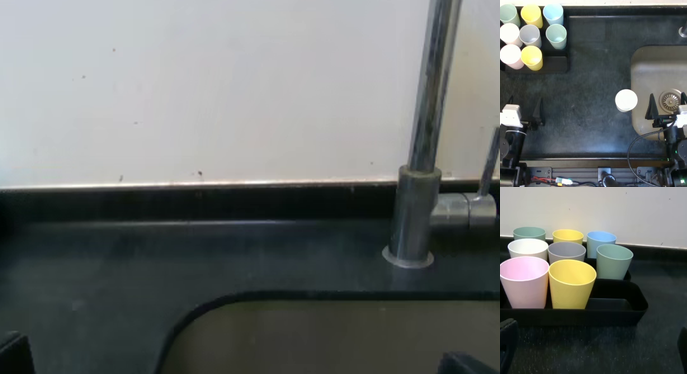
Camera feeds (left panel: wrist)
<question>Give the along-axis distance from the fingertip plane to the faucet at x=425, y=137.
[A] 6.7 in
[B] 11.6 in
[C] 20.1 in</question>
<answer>B</answer>
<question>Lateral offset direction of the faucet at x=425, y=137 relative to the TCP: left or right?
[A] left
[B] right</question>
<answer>B</answer>
